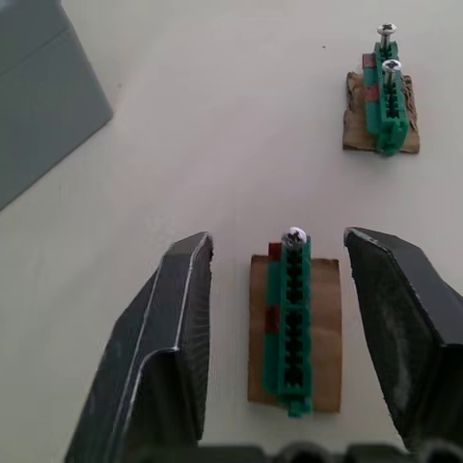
| approx. length of the green connector strip @ (293, 318) (cm) | 4.8 |
| distance camera to the green connector strip @ (293, 318) (cm) | 10.5 |
